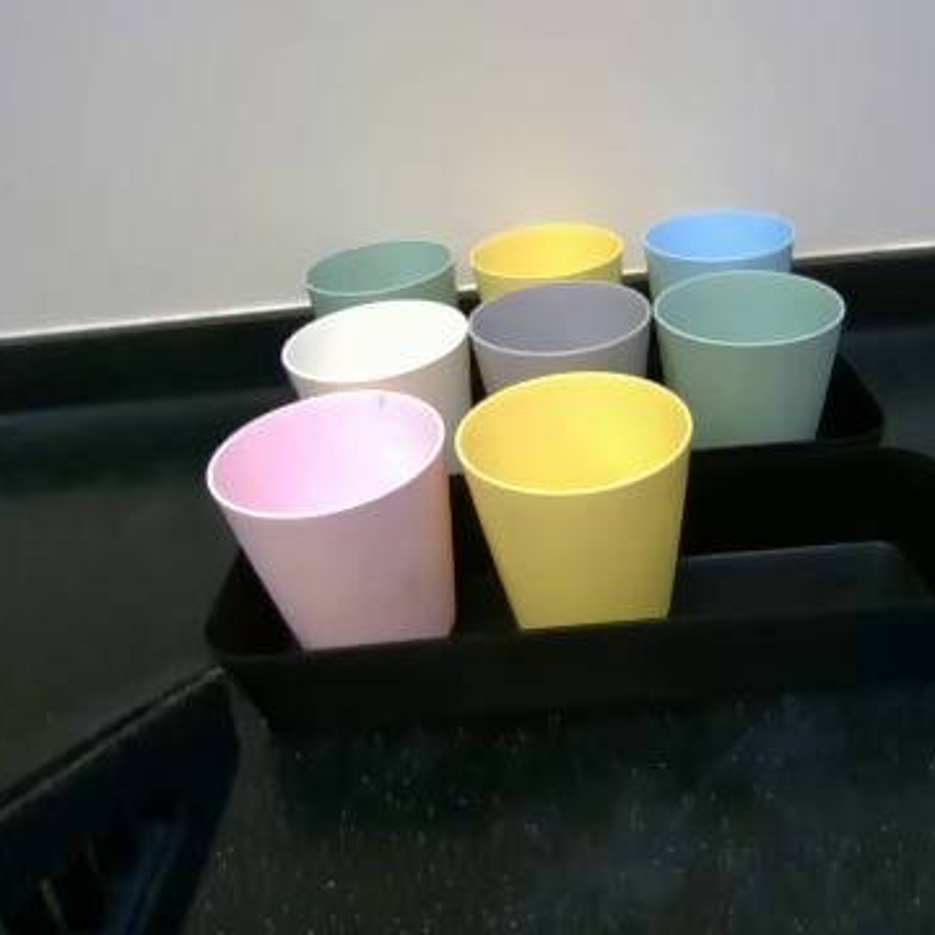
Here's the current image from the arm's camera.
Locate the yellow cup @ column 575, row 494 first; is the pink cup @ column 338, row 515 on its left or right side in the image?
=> Left.
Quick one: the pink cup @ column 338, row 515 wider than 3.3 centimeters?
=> Yes.
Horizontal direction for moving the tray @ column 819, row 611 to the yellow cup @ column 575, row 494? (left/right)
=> Left.
